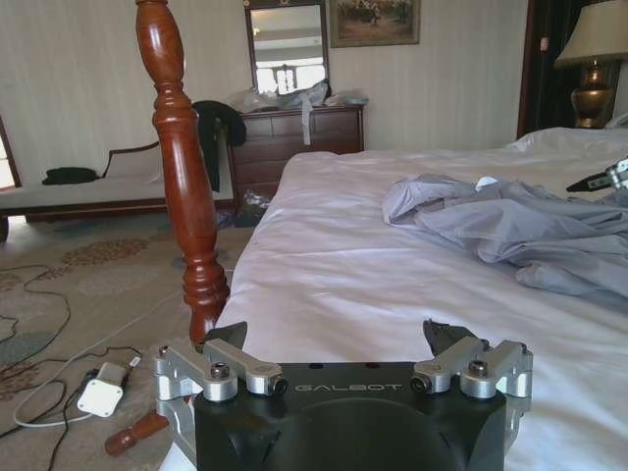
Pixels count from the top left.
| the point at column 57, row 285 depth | 2.19 m |
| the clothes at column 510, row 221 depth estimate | 0.46 m |
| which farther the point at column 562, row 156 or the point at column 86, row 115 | the point at column 86, row 115 |
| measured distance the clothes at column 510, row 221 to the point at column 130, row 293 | 2.00 m |
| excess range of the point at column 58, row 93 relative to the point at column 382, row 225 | 2.94 m |
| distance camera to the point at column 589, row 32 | 2.28 m |
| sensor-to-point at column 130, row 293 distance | 2.03 m |
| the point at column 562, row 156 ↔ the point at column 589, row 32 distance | 1.53 m |
